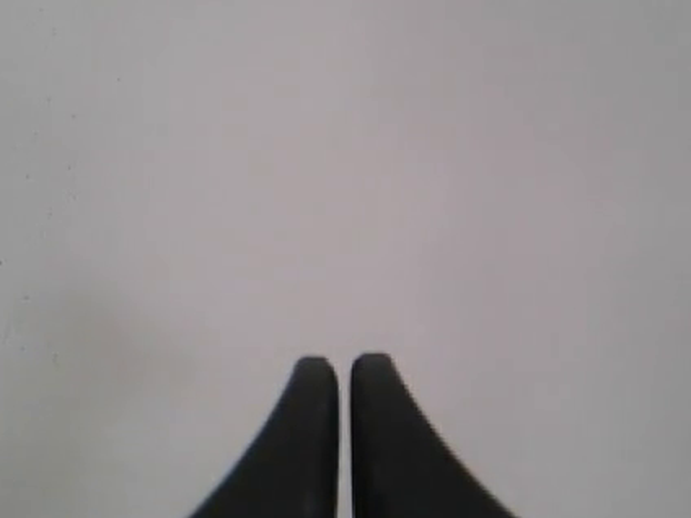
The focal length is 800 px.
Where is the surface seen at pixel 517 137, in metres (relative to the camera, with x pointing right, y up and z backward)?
(0.131, 0.093, -0.607)

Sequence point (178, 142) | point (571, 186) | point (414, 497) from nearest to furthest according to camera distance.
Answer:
point (414, 497) < point (571, 186) < point (178, 142)

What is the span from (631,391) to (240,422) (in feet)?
1.055

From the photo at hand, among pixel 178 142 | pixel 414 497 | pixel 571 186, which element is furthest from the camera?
pixel 178 142

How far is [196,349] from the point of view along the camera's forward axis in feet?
2.321

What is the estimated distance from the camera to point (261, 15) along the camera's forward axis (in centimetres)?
64.2

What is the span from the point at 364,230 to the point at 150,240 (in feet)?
0.628

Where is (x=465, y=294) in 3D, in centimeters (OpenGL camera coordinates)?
(9.4, -2.7, -63.6)

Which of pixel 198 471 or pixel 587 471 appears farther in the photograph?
pixel 198 471

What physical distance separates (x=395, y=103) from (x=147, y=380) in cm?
32.7

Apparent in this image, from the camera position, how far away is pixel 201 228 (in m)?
0.690

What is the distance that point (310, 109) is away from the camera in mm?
647

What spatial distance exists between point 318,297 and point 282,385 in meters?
0.081

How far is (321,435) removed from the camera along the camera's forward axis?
9.4 centimetres

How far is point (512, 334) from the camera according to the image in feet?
2.065

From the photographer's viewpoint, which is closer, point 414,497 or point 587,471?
point 414,497

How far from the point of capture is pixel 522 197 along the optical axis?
0.614 metres

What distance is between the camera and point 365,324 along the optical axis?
0.664 meters

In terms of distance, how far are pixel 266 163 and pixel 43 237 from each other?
220 millimetres

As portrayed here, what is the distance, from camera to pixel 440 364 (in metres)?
0.645

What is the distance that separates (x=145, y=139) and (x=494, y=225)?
1.002ft

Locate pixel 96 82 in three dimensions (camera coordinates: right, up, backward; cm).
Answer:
(-21.5, 15.3, -69.0)

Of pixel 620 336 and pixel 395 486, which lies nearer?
pixel 395 486
